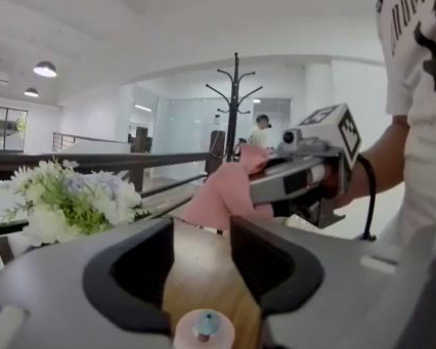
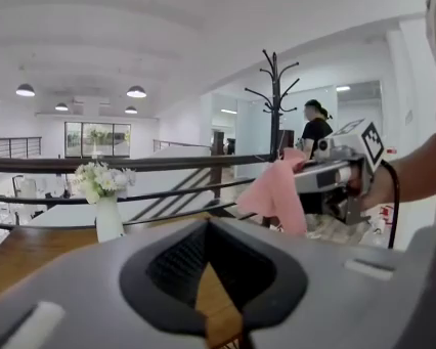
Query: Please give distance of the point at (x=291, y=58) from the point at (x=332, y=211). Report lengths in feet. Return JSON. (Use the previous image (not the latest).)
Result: {"estimate_ft": 6.1}
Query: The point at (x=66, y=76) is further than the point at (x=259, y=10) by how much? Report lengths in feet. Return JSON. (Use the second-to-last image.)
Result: {"estimate_ft": 6.2}
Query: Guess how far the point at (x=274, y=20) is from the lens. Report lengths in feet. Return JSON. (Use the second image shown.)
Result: {"estimate_ft": 4.1}
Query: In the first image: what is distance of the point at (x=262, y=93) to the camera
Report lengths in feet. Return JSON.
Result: {"estimate_ft": 10.5}
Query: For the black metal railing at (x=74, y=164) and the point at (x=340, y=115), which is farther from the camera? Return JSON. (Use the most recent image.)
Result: {"estimate": "point at (x=340, y=115)"}
